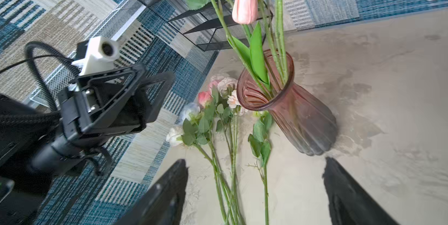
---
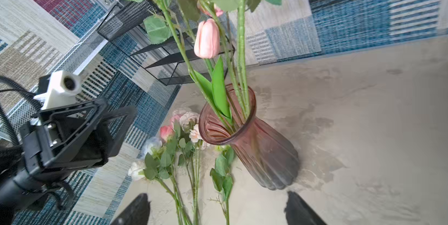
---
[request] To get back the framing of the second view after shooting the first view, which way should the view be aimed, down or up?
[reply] up
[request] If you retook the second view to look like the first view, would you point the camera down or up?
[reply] down
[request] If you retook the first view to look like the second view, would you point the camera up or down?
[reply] up
